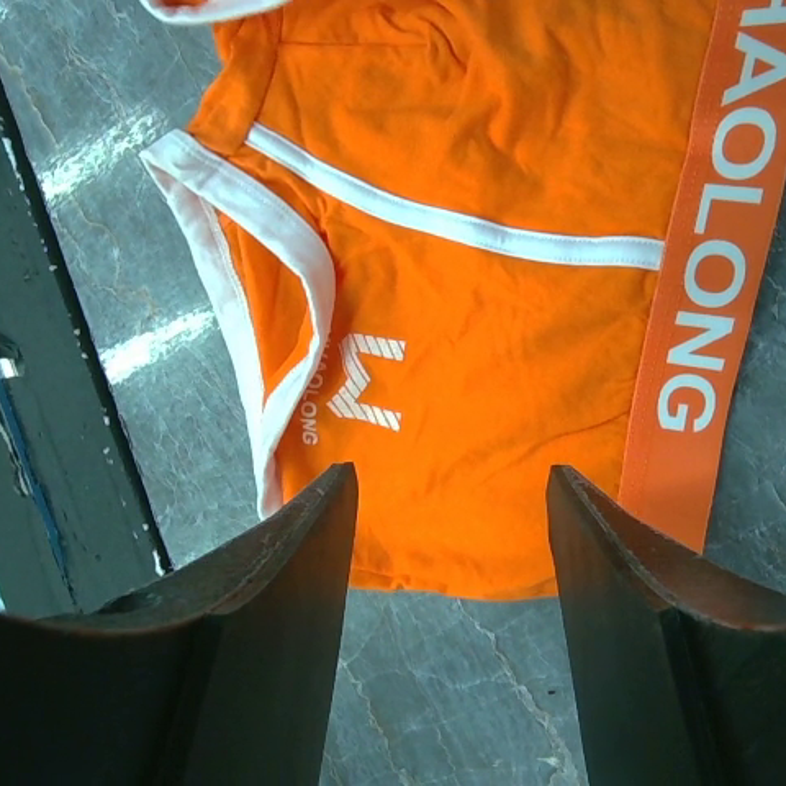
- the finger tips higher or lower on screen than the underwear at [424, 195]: lower
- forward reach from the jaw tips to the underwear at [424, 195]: 12cm
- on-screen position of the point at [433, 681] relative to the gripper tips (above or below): below
